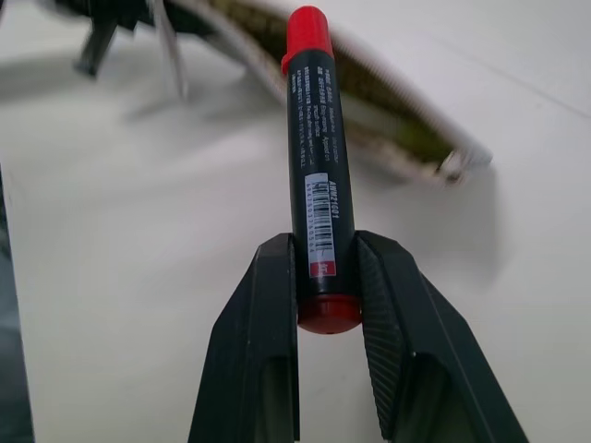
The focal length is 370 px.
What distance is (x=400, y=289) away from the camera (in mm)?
68

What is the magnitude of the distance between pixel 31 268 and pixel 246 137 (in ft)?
0.462

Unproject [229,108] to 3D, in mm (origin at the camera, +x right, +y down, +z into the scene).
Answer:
(-44, -80, 261)

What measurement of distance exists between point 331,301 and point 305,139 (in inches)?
1.79

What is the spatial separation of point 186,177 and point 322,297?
0.159 metres

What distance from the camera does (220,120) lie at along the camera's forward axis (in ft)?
0.829

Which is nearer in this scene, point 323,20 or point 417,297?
point 417,297

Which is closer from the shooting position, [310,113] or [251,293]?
[251,293]

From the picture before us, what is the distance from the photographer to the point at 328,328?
0.083 m

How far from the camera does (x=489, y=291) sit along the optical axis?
0.547 ft

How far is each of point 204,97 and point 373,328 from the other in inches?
9.36

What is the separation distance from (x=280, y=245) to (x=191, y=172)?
15.3 cm

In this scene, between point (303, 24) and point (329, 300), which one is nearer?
point (329, 300)

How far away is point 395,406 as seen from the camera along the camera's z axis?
0.210 feet

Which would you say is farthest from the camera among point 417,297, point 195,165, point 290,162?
point 195,165

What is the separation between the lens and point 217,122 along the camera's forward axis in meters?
0.252

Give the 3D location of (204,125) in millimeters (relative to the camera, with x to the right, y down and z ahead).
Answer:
(-59, -65, 249)

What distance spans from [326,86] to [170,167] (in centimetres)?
14.1

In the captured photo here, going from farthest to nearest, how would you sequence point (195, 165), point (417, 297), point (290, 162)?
point (195, 165) → point (290, 162) → point (417, 297)

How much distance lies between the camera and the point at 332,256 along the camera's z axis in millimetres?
86

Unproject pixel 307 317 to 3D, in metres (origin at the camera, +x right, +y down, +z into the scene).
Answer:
(0.004, 0.021, 0.081)

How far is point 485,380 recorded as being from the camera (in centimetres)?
5.7

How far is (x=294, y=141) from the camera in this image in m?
0.104
